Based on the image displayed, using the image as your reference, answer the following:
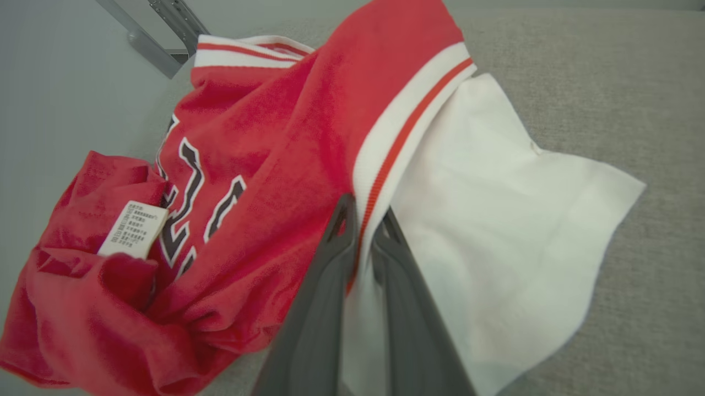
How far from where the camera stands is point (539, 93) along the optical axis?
124mm

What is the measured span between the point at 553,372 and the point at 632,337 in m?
0.028

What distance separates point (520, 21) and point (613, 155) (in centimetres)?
9.3

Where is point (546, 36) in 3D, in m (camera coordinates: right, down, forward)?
(0.104, -0.082, 0.138)

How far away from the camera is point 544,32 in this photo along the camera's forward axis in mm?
140

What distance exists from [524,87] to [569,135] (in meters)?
0.032

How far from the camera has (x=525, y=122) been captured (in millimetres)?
119

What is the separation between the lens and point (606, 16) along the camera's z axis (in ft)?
0.449

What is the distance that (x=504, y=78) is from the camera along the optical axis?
132mm

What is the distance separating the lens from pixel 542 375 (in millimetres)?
85

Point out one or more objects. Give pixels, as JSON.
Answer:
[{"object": "garment", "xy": [264, 137]}]

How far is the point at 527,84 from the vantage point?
127 millimetres

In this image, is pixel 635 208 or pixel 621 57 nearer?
pixel 635 208

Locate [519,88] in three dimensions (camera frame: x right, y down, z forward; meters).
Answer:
(0.081, -0.049, 0.128)

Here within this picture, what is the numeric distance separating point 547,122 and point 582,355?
0.092 m

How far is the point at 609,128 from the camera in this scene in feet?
0.359

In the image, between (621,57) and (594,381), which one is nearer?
(594,381)

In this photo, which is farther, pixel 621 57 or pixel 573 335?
pixel 621 57
